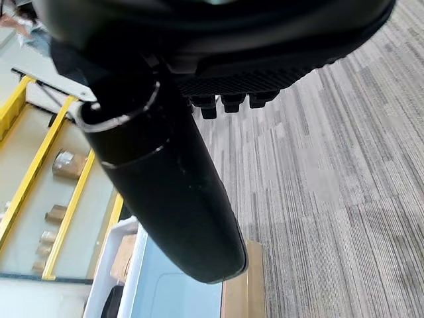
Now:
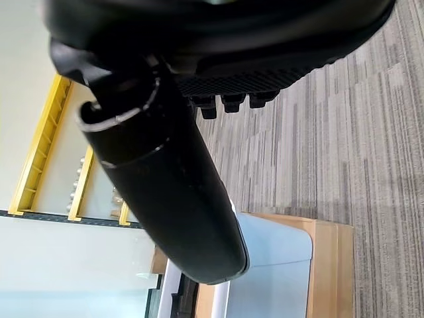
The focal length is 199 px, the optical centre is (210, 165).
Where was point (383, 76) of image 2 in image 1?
[274, 131]
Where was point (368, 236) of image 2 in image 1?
[271, 250]
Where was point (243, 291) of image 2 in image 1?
[153, 295]
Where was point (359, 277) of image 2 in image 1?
[268, 289]
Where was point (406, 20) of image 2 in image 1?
[285, 96]
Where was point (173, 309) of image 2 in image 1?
out of view
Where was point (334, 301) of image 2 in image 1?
[245, 310]
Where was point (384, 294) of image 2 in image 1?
[285, 299]
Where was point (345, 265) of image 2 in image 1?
[254, 277]
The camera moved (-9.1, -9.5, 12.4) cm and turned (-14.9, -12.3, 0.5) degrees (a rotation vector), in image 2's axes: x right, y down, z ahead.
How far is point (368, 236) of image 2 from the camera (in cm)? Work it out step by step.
In image 1: (271, 250)
Lens distortion: small
Without the rotation = (271, 250) rotated by (14.9, 12.3, -0.5) degrees = (316, 198)
Disparity in x = 316 - 368 = -52 px
Pixels from centre = 316 - 210 = 106 px
Depth = (focal length × move right - pixels from centre × move ahead) / disparity = (199 × (-9.1) - 106 × 12.4) / (-52) = (-1810.9 - 1314.4) / (-52) = -3125.3 / (-52) = 60.1 cm
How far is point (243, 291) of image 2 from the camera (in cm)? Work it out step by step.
In image 1: (153, 295)
Lens distortion: small
Without the rotation = (153, 295) rotated by (14.9, 12.3, -0.5) degrees = (202, 228)
Disparity in y = 228 - 291 = -63 px
Pixels from centre = 228 - 165 = 63 px
Depth = (focal length × move down - pixels from centre × move ahead) / disparity = (199 × (-9.5) - 63 × 12.4) / (-63) = (-1890.5 - 781.2) / (-63) = -2671.7 / (-63) = 42.4 cm
